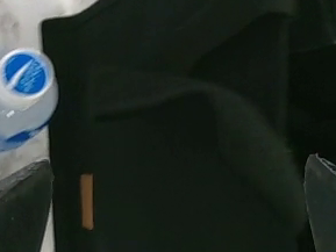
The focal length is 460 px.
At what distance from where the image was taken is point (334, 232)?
11.8 centimetres

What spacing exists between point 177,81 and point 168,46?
70 millimetres

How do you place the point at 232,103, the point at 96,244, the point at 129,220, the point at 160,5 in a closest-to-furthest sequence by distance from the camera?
the point at 232,103
the point at 160,5
the point at 129,220
the point at 96,244

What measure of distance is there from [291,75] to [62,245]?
0.883ft

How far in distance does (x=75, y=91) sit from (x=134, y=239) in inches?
6.57

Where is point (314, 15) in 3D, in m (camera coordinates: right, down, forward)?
(0.091, -0.069, 0.279)

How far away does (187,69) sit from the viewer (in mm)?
275

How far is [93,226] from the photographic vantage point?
429 mm

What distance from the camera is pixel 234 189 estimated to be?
260 millimetres

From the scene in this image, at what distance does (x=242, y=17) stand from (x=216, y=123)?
2.73 inches

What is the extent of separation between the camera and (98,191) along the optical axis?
416mm

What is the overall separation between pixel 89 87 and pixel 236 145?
123 millimetres

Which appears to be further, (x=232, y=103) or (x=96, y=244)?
(x=96, y=244)

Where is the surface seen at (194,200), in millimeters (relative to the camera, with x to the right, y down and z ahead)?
(17, 47, 293)

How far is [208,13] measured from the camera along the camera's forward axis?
0.869ft

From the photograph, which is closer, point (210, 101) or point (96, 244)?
point (210, 101)

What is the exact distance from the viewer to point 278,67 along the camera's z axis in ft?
0.756

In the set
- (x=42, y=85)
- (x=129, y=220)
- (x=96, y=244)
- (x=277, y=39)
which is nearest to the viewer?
(x=277, y=39)

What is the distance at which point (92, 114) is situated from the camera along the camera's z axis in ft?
0.931

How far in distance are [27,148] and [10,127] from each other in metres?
0.173

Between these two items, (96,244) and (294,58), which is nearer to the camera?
(294,58)

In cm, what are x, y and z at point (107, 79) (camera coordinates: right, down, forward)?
(-3.7, -2.9, 28.3)

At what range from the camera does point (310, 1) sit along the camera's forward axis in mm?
277
